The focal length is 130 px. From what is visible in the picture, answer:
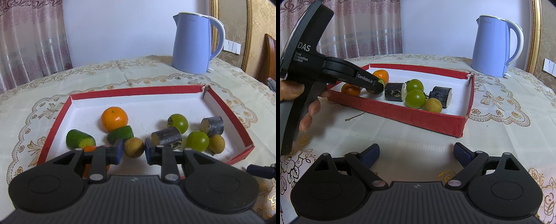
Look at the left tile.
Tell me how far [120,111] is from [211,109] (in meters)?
0.20

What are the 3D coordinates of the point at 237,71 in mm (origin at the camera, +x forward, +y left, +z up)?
(489, -540, 195)

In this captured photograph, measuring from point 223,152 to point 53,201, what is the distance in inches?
8.80

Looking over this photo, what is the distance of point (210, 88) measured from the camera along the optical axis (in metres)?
0.26

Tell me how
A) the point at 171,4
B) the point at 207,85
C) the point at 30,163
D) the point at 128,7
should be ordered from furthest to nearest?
the point at 128,7, the point at 171,4, the point at 207,85, the point at 30,163

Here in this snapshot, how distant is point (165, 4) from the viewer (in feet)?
2.33

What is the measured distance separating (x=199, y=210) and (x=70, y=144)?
6.84 inches

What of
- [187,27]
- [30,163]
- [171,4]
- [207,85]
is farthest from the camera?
[171,4]

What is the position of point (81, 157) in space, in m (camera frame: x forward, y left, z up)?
(0.085, 0.039, -0.035)

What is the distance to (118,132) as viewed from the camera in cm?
17.3

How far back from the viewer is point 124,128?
0.18 m

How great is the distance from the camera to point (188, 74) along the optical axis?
41.8 centimetres

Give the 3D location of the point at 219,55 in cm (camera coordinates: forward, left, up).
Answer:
(76.1, -65.3, 41.1)

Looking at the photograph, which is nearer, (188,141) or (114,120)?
(188,141)

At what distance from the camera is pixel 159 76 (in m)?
0.40

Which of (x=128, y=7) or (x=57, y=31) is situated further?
(x=57, y=31)

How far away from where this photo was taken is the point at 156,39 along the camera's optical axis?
0.92 metres

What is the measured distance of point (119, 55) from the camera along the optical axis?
1.04 meters

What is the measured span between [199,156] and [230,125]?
176 mm

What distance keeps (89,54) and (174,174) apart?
1209 mm

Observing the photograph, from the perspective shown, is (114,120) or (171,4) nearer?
(114,120)

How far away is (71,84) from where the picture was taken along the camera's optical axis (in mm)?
372

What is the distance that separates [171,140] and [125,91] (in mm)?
148
